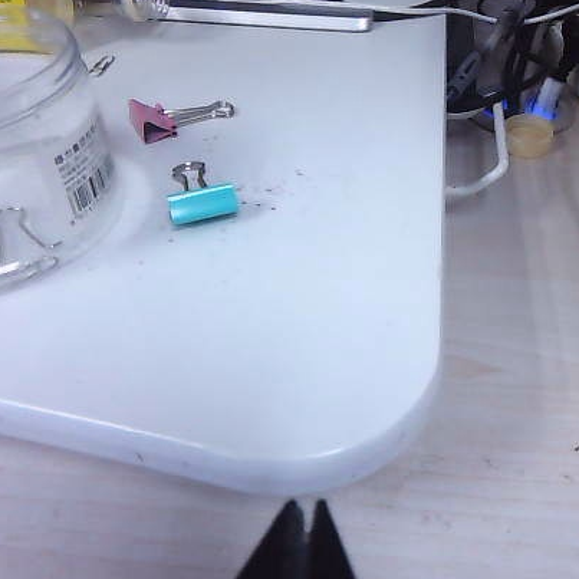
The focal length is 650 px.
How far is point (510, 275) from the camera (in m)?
0.326
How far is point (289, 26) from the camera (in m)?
0.424
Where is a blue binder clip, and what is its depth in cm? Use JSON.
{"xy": [201, 203], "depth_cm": 25.5}
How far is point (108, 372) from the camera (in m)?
0.201
